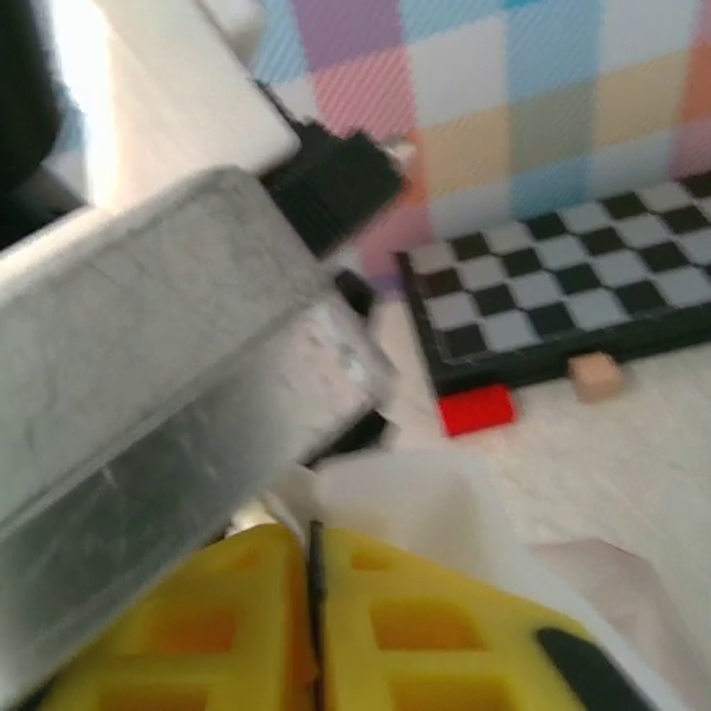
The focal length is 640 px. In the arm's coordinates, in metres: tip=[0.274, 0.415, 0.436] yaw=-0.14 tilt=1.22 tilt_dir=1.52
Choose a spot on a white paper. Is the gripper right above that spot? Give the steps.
White paper: pixel (433, 501)
Going straight down, the gripper lands at: (305, 563)
Gap right in the picture ≈ 0.019 m
Gap up in the picture ≈ 0.013 m
Picture right, in the arm's axes = (cos(yaw), sin(yaw)) = (cos(-0.14), sin(-0.14)) = (0.990, -0.140)
Picture up, in the arm's axes = (-sin(yaw), cos(yaw)) = (0.140, 0.990)
Move = gap right * picture right + gap up * picture up = 0.019 * (0.990, -0.140) + 0.013 * (0.140, 0.990) = (0.021, 0.010) m
Target = tip + move = (0.274, 0.415) + (0.021, 0.010) = (0.295, 0.425) m
Distance to move = sqrt(0.021^2 + 0.010^2) = 0.023 m
Lined up (within 0.02 m)? 0.023 >= 0.02, so no
